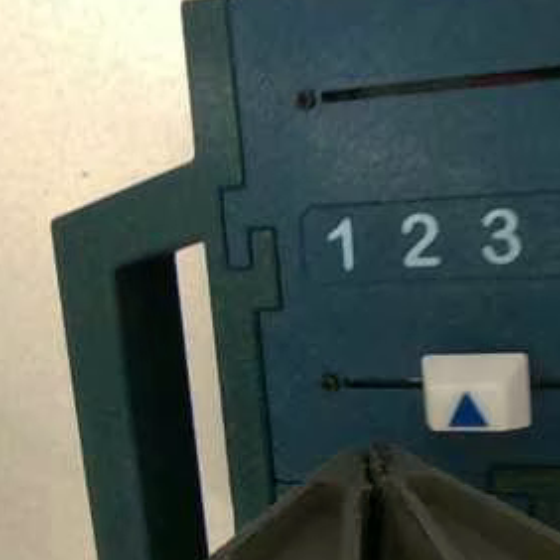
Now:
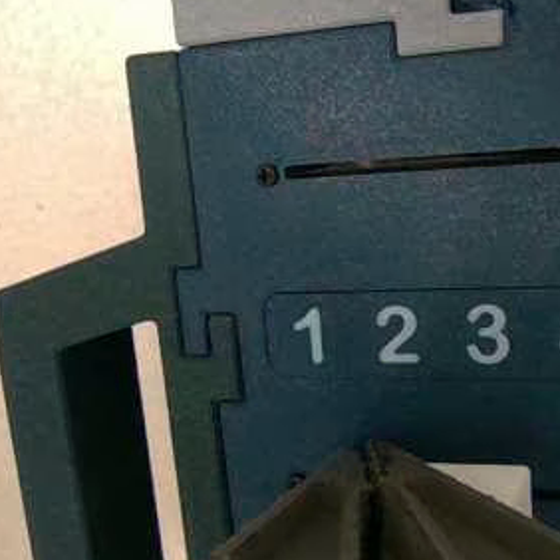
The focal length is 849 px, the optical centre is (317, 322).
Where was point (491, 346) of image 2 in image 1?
[504, 247]
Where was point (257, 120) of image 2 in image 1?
[297, 50]
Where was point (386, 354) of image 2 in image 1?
[409, 259]
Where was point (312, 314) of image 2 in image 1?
[344, 225]
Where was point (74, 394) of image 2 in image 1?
[126, 311]
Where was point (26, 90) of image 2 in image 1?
[76, 65]
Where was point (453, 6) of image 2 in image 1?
out of view
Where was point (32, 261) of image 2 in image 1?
hidden
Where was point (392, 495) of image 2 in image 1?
on the gripper
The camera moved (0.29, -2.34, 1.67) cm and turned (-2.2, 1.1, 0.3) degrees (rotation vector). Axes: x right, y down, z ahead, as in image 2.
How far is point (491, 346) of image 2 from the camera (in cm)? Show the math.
Match in image 1: (504, 247)
Lens distortion: small
Corrected for the turn = (504, 247) rotated by (2.2, -1.1, -0.3) degrees = (487, 213)
Parallax in y = 213 - 346 = -133 px
Pixels from centre = 213 - 322 = -109 px
Depth = (focal length × move down - pixels from centre × move ahead) / parallax = (849 × (-2.34) - (-109) × 1.67) / (-133) = (-1986.66 - (-182.03)) / (-133) = -1804.63 / (-133) = 13.6 cm
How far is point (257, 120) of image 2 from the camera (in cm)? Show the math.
Match in image 1: (297, 50)
Lens distortion: small
Corrected for the turn = (297, 50) rotated by (2.2, -1.1, -0.3) degrees = (279, 14)
Parallax in y = 14 - 120 = -106 px
Pixels from centre = 14 - 322 = -308 px
Depth = (focal length × move down - pixels from centre × move ahead) / parallax = (849 × (-2.34) - (-308) × 1.67) / (-106) = (-1986.66 - (-514.36)) / (-106) = -1472.3 / (-106) = 13.9 cm
